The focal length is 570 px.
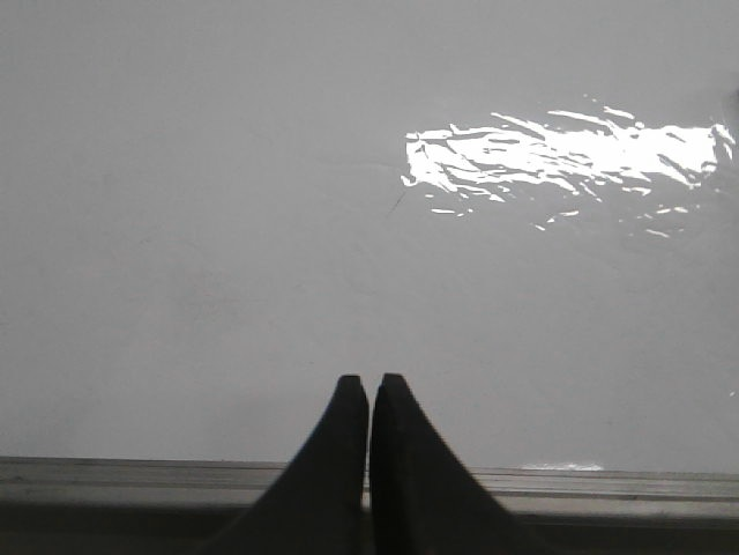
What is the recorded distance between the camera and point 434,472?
0.079m

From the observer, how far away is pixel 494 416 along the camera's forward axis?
25.6 centimetres

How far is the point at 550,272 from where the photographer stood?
0.277 metres

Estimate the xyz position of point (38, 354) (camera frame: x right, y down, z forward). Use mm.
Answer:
(-150, 45, 260)

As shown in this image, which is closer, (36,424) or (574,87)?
(36,424)

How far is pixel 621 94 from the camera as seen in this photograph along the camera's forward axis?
310mm

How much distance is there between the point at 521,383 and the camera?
26.0 centimetres

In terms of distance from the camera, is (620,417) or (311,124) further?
(311,124)

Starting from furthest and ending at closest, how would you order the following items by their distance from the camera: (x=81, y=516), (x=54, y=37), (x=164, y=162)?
1. (x=54, y=37)
2. (x=164, y=162)
3. (x=81, y=516)

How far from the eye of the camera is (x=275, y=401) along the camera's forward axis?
0.256m

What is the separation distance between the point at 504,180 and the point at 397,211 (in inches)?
2.27

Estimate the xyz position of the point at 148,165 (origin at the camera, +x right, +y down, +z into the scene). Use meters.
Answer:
(-0.113, -0.045, 0.291)

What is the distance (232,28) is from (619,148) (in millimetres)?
219

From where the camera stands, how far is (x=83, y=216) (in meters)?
0.281

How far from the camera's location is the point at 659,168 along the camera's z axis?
296 mm

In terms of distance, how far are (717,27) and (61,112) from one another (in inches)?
14.23

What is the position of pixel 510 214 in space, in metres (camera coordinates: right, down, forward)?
(0.071, -0.020, 0.287)

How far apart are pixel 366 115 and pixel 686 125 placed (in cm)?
16.9

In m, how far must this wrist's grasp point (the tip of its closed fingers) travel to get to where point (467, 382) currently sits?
0.153

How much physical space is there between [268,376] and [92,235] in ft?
0.363

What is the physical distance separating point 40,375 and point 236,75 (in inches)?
6.92

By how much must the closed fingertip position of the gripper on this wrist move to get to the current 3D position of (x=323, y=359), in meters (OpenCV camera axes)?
(-0.021, 0.015, 0.146)

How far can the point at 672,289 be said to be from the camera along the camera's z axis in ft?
0.902

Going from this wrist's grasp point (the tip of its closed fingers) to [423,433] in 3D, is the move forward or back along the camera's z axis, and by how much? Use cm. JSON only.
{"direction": "back", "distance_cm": 2.7}

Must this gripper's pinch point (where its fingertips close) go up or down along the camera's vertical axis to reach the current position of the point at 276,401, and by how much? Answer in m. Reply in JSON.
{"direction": "down", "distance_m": 0.033}

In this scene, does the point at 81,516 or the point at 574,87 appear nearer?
the point at 81,516

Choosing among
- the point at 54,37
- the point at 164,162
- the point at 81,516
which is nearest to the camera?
the point at 81,516
